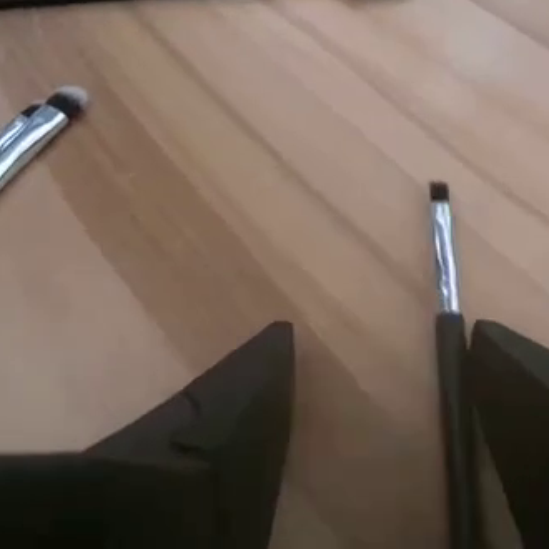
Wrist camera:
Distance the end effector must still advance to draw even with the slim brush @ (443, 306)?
9 mm.

